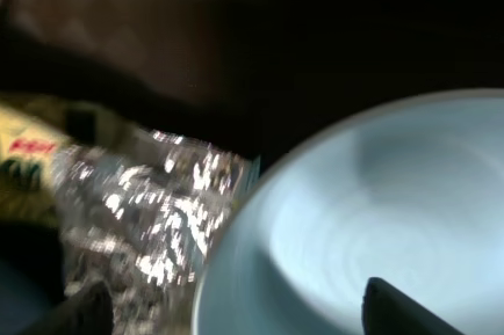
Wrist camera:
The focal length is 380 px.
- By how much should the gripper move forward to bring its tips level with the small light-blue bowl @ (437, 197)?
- Roughly 4.1 centimeters ahead of the tips.
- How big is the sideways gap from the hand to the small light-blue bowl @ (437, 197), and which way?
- Something like 7.1 centimeters right.
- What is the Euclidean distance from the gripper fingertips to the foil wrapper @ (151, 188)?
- That's about 4.9 centimeters.
